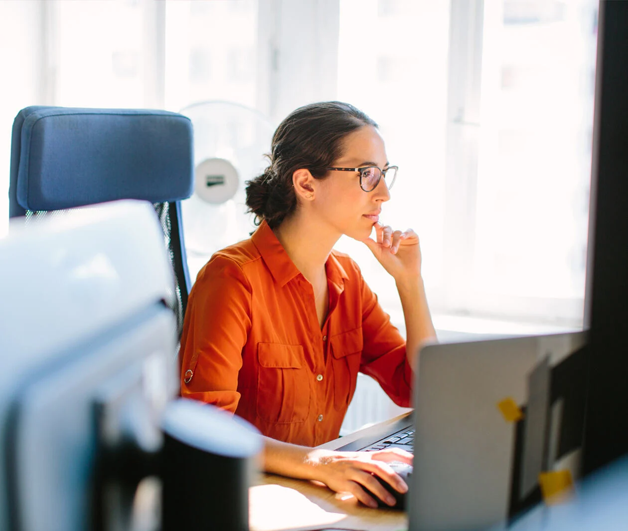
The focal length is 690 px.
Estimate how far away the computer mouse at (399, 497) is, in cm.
100.0
